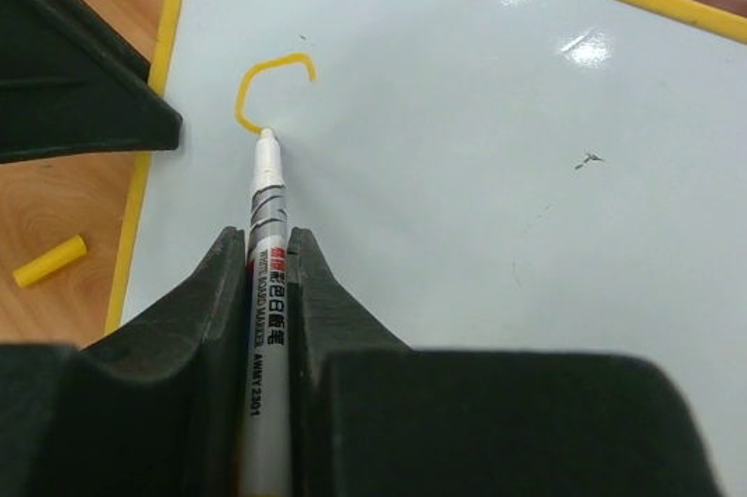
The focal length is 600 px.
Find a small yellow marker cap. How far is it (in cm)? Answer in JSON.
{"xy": [68, 251], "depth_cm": 34.1}
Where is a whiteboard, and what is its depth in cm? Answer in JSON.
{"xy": [689, 251], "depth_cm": 17.8}
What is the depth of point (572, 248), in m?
0.186
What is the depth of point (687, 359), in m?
0.194
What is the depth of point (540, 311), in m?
0.198
